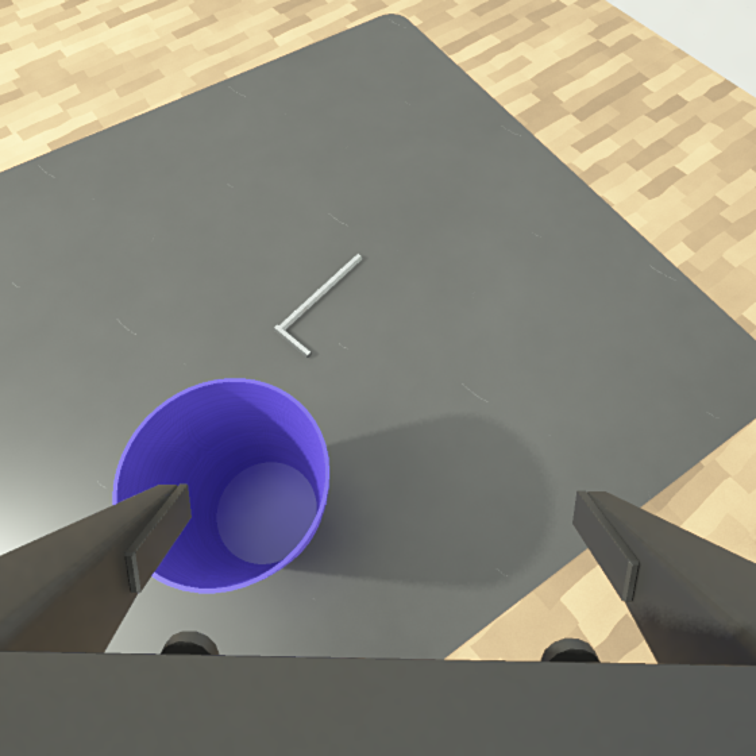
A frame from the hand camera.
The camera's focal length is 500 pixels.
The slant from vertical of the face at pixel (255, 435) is 9°.
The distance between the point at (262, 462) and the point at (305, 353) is 6.9 centimetres.
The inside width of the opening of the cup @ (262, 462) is 7.7 centimetres.
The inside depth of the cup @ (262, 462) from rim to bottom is 8.1 centimetres.
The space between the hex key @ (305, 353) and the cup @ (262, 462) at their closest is 6.3 centimetres.
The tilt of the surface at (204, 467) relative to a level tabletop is 80°.
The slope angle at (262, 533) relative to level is 0°.
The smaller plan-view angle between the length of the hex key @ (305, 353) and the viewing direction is 42°.
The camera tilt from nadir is 24°.
